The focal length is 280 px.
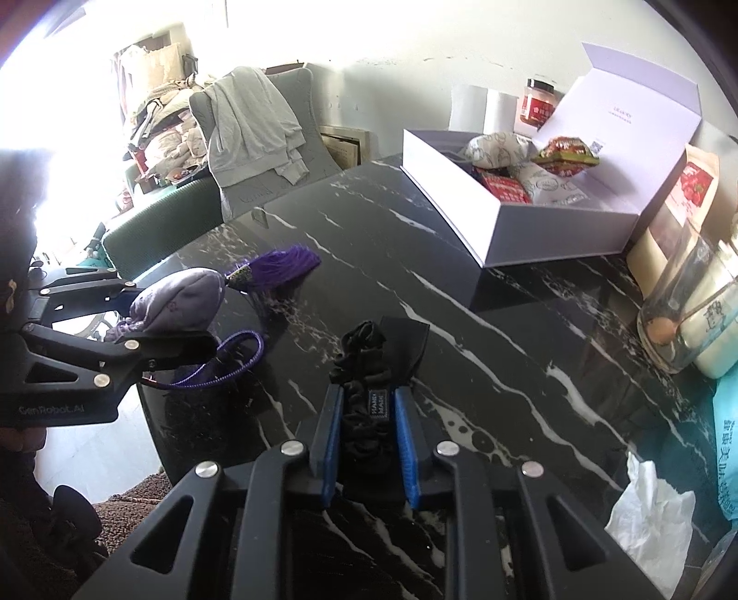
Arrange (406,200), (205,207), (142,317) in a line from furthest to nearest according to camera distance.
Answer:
1. (205,207)
2. (406,200)
3. (142,317)

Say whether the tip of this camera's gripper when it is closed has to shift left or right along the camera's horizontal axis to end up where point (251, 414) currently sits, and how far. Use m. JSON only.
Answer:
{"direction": "left", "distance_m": 0.067}

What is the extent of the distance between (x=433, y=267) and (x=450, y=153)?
0.788 ft

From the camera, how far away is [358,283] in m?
0.208

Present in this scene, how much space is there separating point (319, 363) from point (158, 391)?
0.120 m

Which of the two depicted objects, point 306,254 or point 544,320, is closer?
point 544,320

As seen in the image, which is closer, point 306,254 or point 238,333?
point 238,333

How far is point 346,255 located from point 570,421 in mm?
205

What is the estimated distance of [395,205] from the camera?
0.283 metres

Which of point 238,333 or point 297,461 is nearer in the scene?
point 297,461

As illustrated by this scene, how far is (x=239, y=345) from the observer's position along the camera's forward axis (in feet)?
0.576

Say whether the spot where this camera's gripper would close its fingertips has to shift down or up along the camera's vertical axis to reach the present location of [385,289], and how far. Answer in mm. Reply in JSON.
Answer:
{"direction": "up", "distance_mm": 58}

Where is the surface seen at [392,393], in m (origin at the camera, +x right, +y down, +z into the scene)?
(0.011, 0.033, 0.122)

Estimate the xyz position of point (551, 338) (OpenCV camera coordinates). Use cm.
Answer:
(13.0, 1.4, 17.0)

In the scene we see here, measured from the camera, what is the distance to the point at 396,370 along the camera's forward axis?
13.4cm

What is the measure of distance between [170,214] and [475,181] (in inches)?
38.16

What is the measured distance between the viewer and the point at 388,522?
0.355 feet

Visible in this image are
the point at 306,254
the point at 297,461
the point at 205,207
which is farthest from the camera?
the point at 205,207

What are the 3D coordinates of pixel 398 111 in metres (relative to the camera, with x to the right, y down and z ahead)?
(0.096, -0.641, 0.703)

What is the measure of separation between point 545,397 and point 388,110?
92.0cm

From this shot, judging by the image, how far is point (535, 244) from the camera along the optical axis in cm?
20.6

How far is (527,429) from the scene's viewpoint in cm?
13.2

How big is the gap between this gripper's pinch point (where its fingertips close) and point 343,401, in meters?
0.021

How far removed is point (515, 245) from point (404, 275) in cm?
9.7

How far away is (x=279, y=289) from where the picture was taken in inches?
8.18

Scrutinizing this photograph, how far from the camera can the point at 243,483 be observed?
0.213ft

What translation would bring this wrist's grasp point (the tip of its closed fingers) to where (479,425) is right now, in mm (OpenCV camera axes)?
(59, 21, 8)
